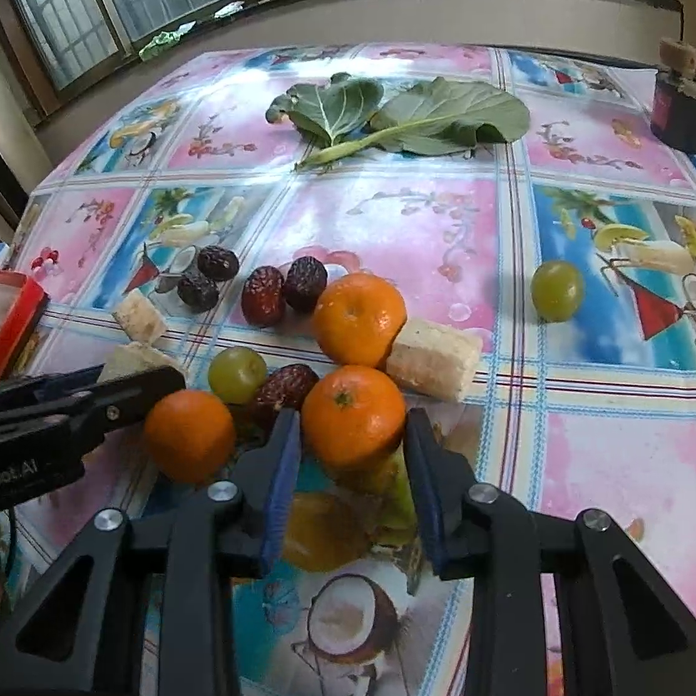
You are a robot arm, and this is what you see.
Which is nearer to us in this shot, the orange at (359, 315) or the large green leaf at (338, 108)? The orange.
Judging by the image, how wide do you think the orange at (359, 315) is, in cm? 3 centimeters.
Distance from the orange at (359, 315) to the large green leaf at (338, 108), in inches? 9 inches.
